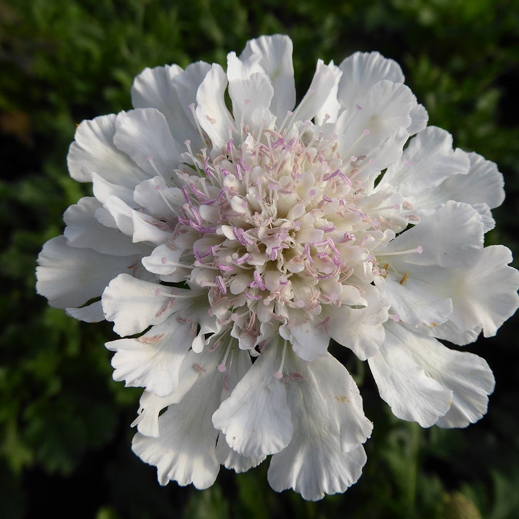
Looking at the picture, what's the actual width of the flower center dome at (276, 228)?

3.0 cm, roughly.

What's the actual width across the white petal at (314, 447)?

That'd be about 1.1 cm.

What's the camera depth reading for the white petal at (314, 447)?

Around 9.5 cm.

